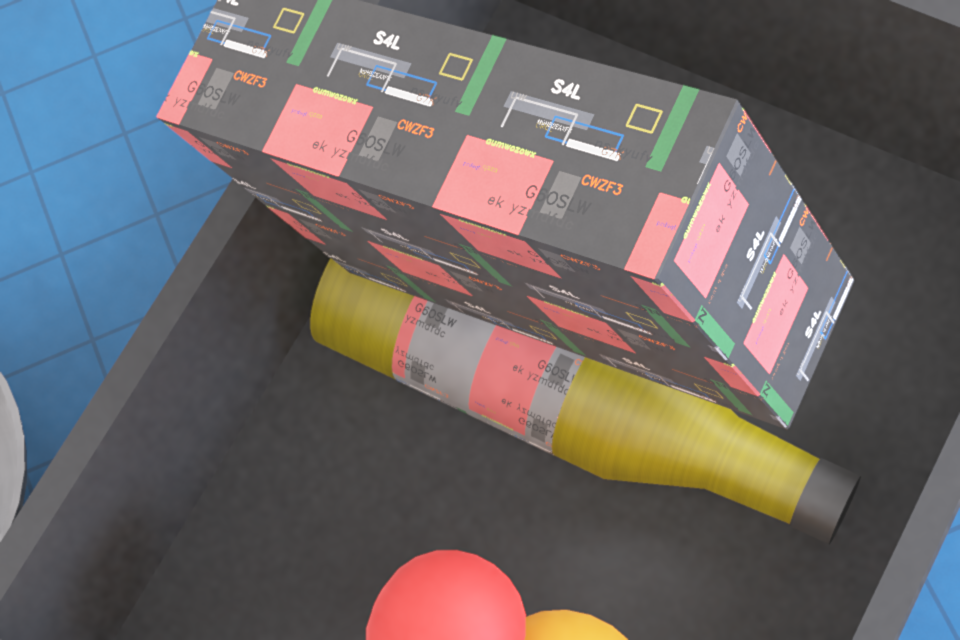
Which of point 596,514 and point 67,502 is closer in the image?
point 67,502

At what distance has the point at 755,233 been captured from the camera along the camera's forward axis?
2.003 ft

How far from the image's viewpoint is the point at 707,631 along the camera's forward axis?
77.5cm

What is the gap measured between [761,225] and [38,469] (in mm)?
374

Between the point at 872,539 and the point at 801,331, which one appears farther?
the point at 872,539

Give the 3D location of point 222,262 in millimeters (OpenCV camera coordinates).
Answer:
(-100, -22, 739)

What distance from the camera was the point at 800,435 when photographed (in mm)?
803

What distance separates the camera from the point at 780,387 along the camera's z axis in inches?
26.22

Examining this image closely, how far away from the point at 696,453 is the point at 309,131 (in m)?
0.220

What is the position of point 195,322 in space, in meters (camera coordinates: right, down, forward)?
(-0.110, 0.001, 0.739)

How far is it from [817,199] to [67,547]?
14.11 inches

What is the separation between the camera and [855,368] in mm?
813

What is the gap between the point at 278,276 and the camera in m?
0.796

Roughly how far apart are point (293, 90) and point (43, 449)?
269mm

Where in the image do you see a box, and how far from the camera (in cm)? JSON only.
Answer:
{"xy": [523, 191], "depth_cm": 59.2}

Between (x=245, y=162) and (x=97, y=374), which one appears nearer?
(x=245, y=162)

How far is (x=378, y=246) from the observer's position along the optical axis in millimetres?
706

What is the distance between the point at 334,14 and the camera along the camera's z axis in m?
0.649
